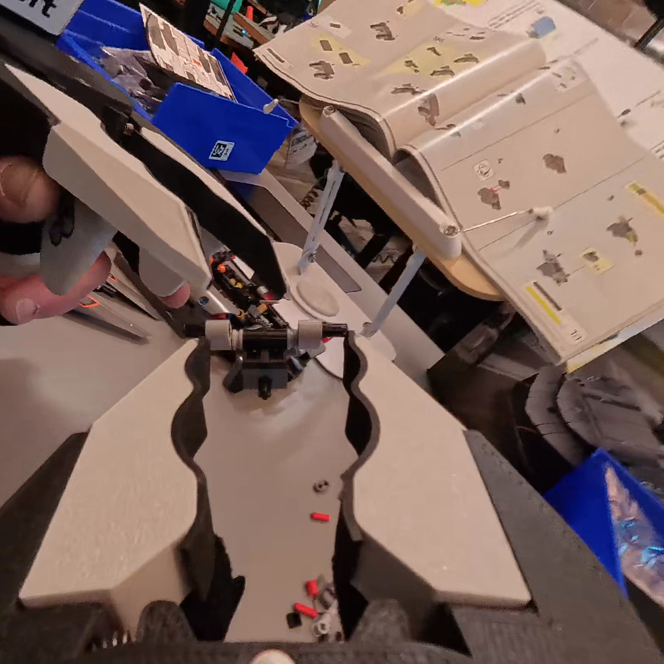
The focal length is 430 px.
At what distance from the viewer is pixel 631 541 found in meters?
0.451

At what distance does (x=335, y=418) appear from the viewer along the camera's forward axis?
41.3 cm

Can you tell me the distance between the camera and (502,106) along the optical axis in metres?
0.450

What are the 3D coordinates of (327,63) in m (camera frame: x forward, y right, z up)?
(0.530, -0.014, 0.291)

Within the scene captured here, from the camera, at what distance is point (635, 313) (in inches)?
15.08

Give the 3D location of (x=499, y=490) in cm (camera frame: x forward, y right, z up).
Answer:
(8.0, 2.9, -3.0)

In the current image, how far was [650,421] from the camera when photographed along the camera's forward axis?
0.466m

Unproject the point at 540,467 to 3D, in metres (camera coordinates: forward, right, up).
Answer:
(0.519, 0.234, -0.167)

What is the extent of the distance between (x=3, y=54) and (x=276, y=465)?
27.6cm

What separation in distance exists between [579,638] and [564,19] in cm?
64.8

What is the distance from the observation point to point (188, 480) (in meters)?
0.074

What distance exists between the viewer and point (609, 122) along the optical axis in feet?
1.523

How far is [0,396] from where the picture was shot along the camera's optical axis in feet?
0.745

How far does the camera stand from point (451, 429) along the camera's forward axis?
3.76 inches
